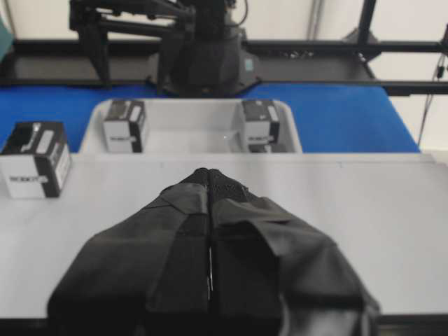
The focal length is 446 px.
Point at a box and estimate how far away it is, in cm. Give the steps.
Location: (35, 159)
Endpoints: (35, 122), (35, 198)
Span in the image = 198 - 122 = 76 px
True span ~ 7.5 cm
Distance from the camera = focal length * true span / span in the image = 446 * 7.5 / 76 = 44.0 cm
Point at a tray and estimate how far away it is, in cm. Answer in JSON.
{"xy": [190, 119], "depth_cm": 66.4}
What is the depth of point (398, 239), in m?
0.41
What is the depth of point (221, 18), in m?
0.69
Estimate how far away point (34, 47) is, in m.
0.87
